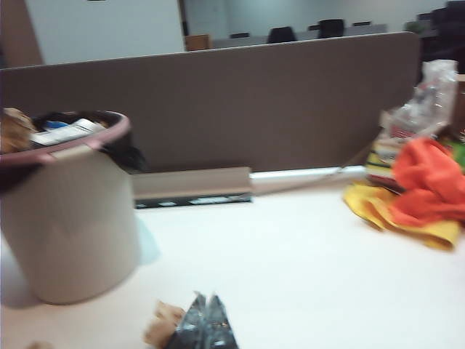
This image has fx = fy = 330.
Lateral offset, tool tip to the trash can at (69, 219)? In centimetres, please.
23.3 centimetres to the left, more or less.

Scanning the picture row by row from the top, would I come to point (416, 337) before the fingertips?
No.

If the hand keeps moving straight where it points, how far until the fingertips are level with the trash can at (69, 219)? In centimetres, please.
Around 29.8 centimetres forward.

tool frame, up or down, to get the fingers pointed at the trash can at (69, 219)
You'd move down.

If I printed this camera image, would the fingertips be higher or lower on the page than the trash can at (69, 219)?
The fingertips are lower in the camera image.

